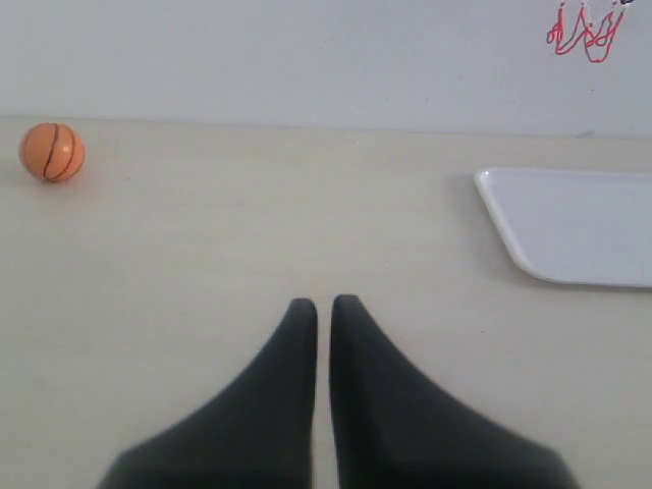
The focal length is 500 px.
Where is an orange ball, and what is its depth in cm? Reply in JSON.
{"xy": [53, 152], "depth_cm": 49.6}
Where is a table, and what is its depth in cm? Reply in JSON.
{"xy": [255, 233], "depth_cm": 46.9}
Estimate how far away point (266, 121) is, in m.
0.685
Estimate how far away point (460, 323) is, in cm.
38.4
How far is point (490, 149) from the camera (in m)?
0.660
